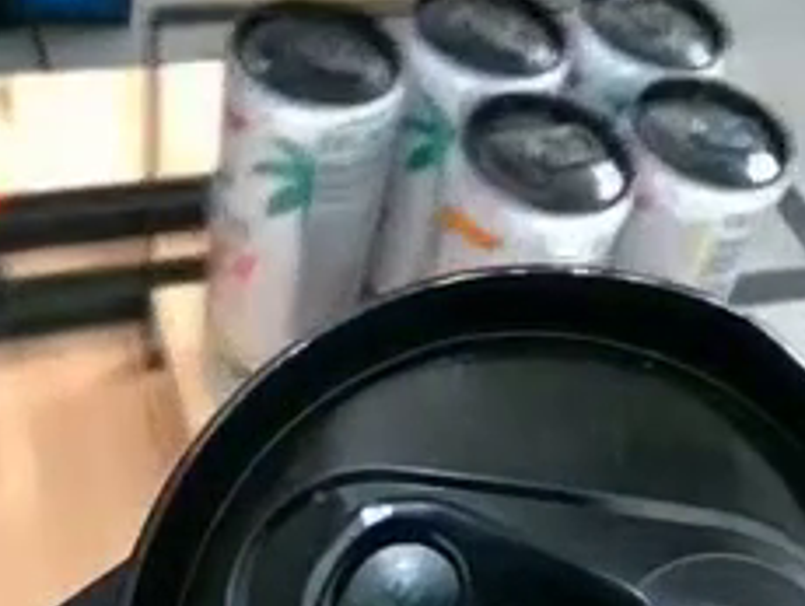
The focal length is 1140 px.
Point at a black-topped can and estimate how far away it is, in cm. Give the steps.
Pixel: (540, 169)
Endpoints: (450, 178), (628, 196)
Span in the image = √((628 - 450)² + (196 - 178)²) = 179 px
Actual span ≈ 5.4 cm
Distance = focal length · actual span / span in the image = 1140 · 5.4 / 179 = 34.4 cm
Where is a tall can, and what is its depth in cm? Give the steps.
Pixel: (316, 64)
Endpoints: (220, 177), (379, 199)
Span in the image = √((379 - 220)² + (199 - 177)²) = 161 px
Actual span ≈ 5.2 cm
Distance = focal length · actual span / span in the image = 1140 · 5.2 / 161 = 36.8 cm
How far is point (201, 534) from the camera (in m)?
0.074
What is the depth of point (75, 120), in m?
0.613
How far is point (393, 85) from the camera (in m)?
0.356
